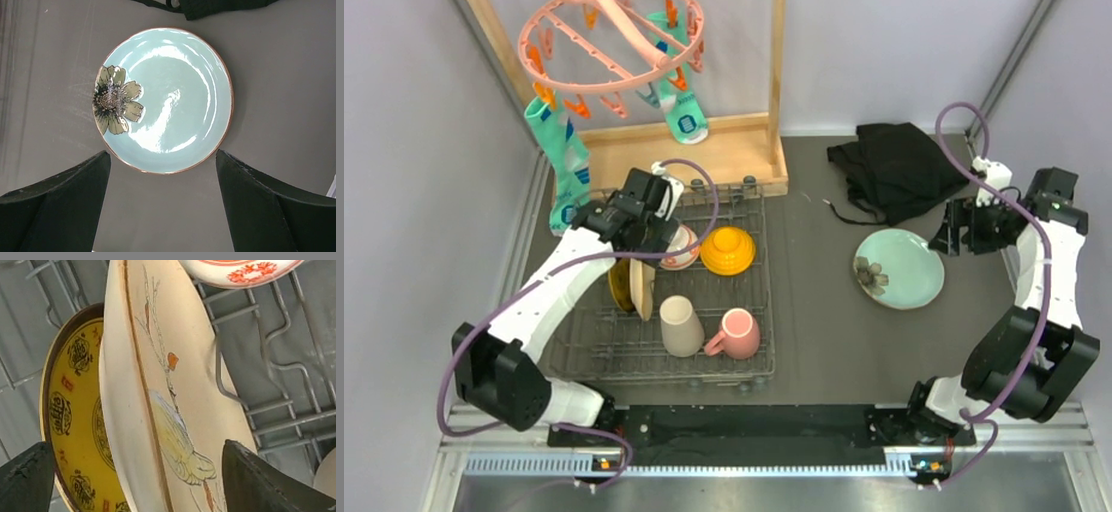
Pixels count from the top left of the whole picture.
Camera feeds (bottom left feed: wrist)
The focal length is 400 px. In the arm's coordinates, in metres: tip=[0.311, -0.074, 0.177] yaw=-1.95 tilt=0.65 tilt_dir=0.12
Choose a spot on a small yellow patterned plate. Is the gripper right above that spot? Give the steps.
Small yellow patterned plate: pixel (75, 439)
Spot straight below the gripper: (136, 450)
Error right in the image ≈ -0.051 m
Error up in the image ≈ -0.021 m, after correcting for the viewing angle (in raw pixels, the point is above the landing spot)
Image right, in the arm's axes = (cos(yaw), sin(yaw)) = (cos(-1.95), sin(-1.95)) = (-0.370, -0.929)
Image up, in the arm's axes = (-sin(yaw), cos(yaw)) = (0.929, -0.370)
Move = error right × image right + error up × image up = -0.051 × (-0.370, -0.929) + (-0.021) × (0.929, -0.370) = (-0.001, 0.055) m
New position = tip + move = (0.311, -0.074) + (-0.001, 0.055) = (0.310, -0.019) m
Distance to move = √((-0.001)² + 0.055²) = 0.055 m
Lined up (within 0.02 m)? 0.055 ≥ 0.02, so no
